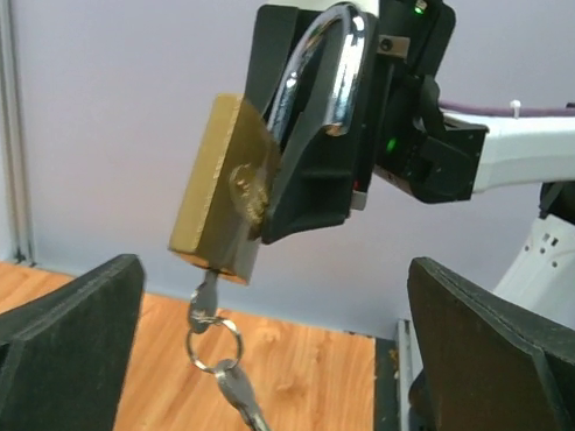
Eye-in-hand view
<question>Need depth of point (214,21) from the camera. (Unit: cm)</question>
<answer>About 75.4 centimetres from the camera.</answer>
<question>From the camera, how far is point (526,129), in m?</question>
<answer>0.395 metres.</answer>
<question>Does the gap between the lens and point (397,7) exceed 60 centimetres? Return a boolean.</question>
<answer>False</answer>
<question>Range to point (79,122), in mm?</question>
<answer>858 millimetres or so.</answer>
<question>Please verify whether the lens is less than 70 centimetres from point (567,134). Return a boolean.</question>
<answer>True</answer>
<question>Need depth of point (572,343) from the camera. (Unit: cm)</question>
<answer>That's 8.5 centimetres.</answer>
